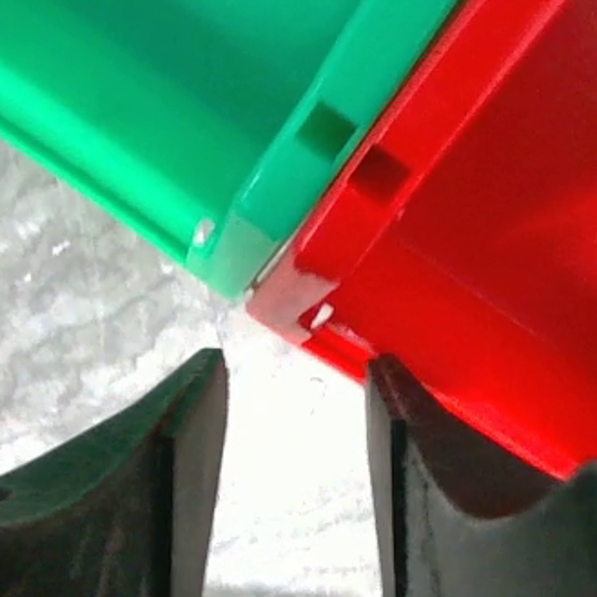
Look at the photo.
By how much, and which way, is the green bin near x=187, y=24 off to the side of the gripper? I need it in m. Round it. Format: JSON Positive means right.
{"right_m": -0.03}
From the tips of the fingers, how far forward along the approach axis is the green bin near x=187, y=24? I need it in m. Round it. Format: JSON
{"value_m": 0.07}
